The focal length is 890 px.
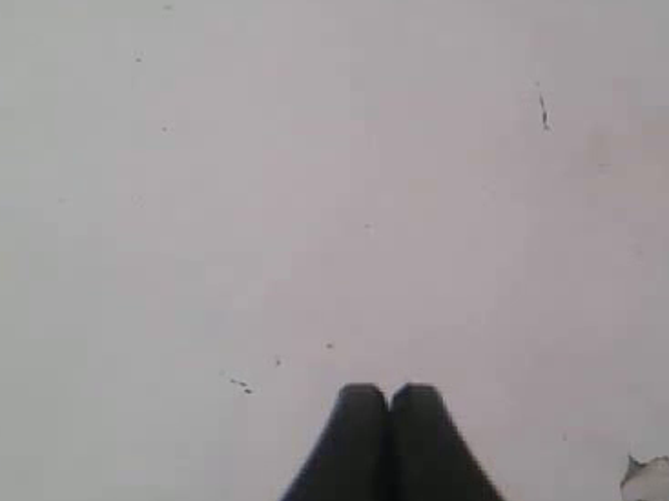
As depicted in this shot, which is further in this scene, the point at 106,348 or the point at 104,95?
the point at 104,95

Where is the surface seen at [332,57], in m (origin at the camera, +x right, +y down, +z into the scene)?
(-0.001, -0.102, 0.469)

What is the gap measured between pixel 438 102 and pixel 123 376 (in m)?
0.22

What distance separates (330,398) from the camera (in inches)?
11.98

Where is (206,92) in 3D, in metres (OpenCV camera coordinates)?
(-0.062, -0.077, 0.436)

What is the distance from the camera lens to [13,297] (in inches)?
12.97

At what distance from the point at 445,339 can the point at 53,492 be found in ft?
0.46

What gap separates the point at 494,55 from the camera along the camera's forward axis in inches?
18.97

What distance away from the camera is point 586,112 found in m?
0.45

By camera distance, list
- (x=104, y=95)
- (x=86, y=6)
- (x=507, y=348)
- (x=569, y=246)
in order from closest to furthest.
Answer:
(x=507, y=348), (x=569, y=246), (x=104, y=95), (x=86, y=6)

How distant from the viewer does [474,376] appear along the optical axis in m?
0.32

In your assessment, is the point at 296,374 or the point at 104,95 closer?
the point at 296,374

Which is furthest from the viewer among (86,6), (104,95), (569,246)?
(86,6)

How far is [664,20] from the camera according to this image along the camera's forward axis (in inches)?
20.61

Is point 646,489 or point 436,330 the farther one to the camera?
point 436,330

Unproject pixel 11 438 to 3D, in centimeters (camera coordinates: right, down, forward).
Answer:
(-9.9, 5.8, 28.7)

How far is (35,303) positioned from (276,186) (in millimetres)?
109

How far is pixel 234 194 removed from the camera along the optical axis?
1.247 ft

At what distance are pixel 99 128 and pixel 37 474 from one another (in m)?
0.18

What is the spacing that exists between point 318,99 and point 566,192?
12.9 cm

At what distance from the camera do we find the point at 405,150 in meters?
0.41

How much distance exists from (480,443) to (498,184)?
0.460ft

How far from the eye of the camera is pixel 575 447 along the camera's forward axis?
0.30 metres
